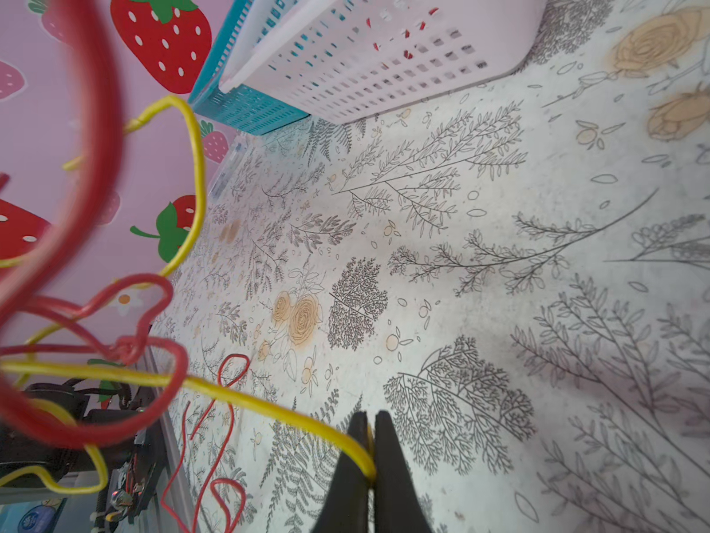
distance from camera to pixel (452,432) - 5.2 inches
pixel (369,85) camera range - 8.1 inches
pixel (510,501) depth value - 4.3 inches
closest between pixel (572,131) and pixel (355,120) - pixel (572,131)
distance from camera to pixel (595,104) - 5.1 inches
